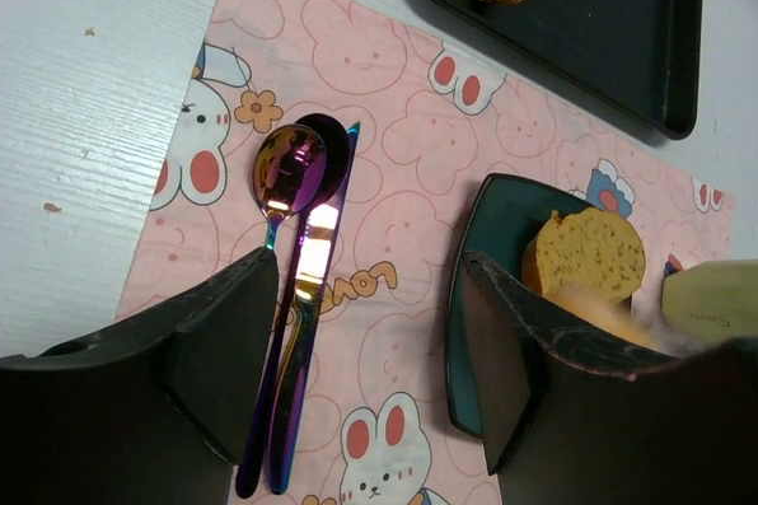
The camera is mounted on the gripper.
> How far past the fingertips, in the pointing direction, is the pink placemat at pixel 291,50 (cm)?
18.0
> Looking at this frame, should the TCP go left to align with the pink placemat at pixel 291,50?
yes
